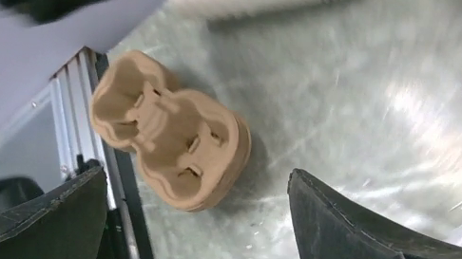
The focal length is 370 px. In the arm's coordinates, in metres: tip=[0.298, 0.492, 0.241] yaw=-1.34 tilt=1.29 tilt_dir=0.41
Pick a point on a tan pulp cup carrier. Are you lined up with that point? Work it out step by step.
Tan pulp cup carrier: at (190, 142)
Going straight down, the gripper lands at: (344, 228)
Error right in the image ≈ -0.142 m
Error up in the image ≈ 0.095 m
Image right, in the arm's axes = (cos(yaw), sin(yaw)) = (cos(-1.34), sin(-1.34)) = (0.229, -0.973)
Image up, in the arm's axes = (-sin(yaw), cos(yaw)) = (0.973, 0.229)
Move = error right × image right + error up × image up = -0.142 × (0.229, -0.973) + 0.095 × (0.973, 0.229) = (0.060, 0.160) m
Goal = tip + move = (0.298, 0.492) + (0.060, 0.160) = (0.358, 0.652) m
Distance to move = √(0.060² + 0.160²) = 0.171 m
Lined up (within 0.02 m)? 0.171 ≥ 0.02, so no
